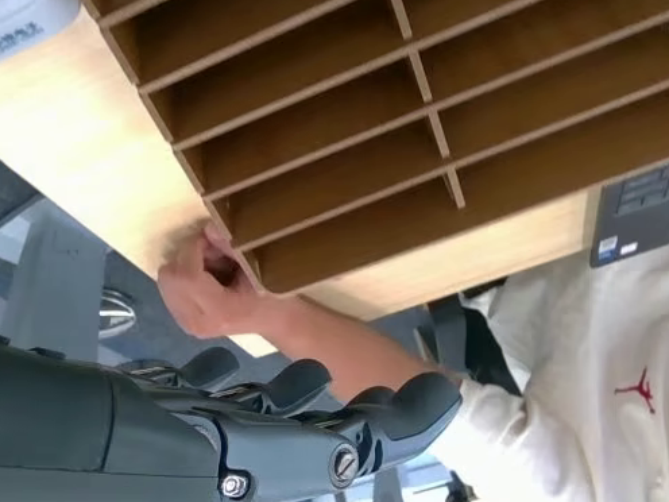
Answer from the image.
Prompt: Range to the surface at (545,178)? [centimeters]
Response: I'd estimate 34.9 centimeters.

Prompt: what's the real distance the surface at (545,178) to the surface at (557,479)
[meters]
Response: Around 0.402 meters, point to point.

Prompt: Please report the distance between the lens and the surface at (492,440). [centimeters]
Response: 62.4 centimeters from the camera.

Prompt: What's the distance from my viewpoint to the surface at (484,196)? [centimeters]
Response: Close to 35.5 centimeters.

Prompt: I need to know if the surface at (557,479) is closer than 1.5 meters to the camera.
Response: yes

